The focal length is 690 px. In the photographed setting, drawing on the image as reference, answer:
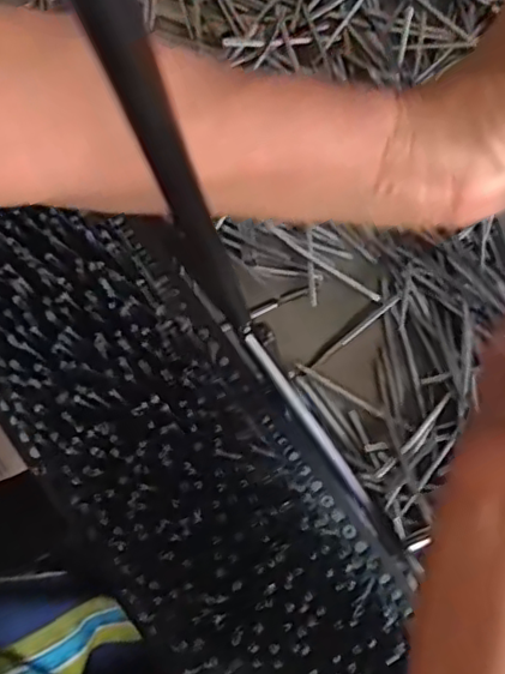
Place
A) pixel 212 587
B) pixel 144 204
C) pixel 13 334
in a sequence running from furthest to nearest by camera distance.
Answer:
1. pixel 13 334
2. pixel 212 587
3. pixel 144 204

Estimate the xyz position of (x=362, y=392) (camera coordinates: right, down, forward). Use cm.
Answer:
(8.5, 4.3, 51.2)

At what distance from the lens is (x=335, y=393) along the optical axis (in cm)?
51.3

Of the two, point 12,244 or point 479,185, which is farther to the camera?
point 12,244

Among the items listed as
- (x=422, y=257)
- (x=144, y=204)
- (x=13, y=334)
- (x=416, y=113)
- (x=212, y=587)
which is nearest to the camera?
(x=416, y=113)

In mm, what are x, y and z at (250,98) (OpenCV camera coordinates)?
(1, -89, 265)

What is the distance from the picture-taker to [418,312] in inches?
20.06

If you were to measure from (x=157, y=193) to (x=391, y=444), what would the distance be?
278 millimetres

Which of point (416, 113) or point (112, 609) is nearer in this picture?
point (416, 113)

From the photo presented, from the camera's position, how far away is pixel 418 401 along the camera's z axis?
50.3cm

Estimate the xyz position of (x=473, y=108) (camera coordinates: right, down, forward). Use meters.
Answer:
(0.083, -0.085, 0.251)

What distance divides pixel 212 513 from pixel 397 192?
0.204 m

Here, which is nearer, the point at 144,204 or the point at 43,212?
the point at 144,204

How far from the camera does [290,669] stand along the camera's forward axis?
0.355 m

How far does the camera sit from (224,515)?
0.379m

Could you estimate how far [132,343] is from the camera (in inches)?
16.10

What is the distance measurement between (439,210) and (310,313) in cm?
25.0

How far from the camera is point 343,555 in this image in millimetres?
367

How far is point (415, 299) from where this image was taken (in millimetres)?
514

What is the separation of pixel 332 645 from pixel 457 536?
0.370 feet

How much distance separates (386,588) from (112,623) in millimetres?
251

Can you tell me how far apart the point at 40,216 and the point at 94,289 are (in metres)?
0.055

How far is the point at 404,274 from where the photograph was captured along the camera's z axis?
20.32 inches
